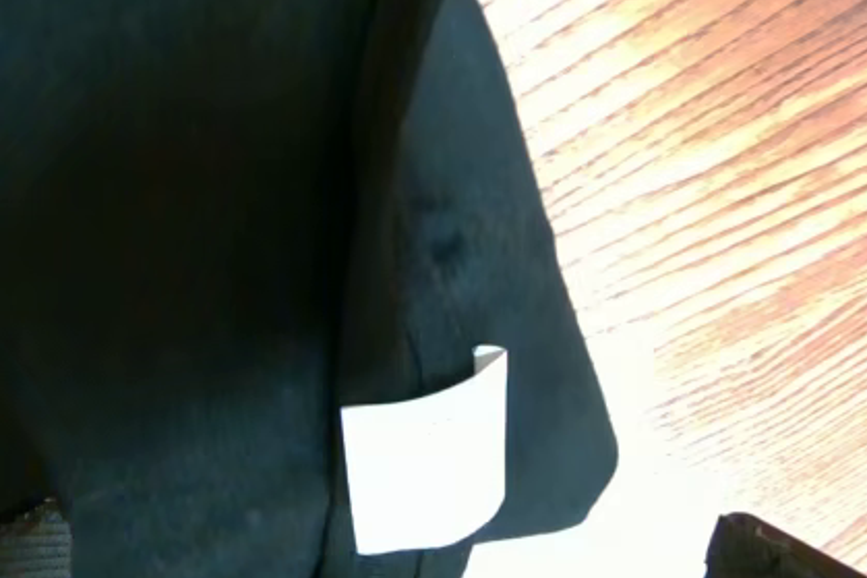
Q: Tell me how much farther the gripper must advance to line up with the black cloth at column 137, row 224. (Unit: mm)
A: 83 mm
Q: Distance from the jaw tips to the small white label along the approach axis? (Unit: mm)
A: 82 mm
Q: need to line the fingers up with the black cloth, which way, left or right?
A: left
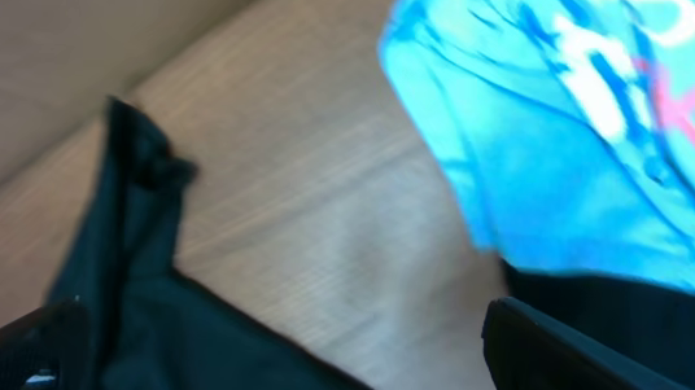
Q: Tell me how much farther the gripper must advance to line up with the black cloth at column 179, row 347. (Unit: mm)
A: 162 mm
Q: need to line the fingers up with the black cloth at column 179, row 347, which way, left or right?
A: left
